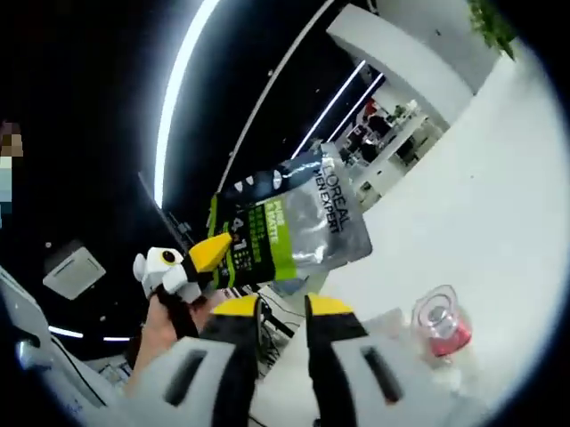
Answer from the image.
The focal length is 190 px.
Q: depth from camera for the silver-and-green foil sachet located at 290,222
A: approximately 160 millimetres
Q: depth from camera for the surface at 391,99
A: approximately 3910 millimetres
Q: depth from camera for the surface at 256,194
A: approximately 186 millimetres
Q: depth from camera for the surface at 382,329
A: approximately 103 millimetres
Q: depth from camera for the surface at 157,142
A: approximately 1420 millimetres
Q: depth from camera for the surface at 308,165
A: approximately 171 millimetres
